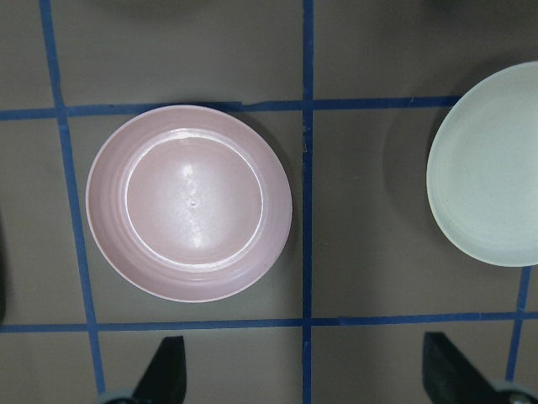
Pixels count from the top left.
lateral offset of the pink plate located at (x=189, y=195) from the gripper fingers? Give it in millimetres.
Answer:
left by 95
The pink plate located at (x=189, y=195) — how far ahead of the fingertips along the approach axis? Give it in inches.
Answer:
9
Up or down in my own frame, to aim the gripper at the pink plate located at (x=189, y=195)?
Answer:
up
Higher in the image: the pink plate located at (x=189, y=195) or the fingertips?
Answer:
the pink plate located at (x=189, y=195)
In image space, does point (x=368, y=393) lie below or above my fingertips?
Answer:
below
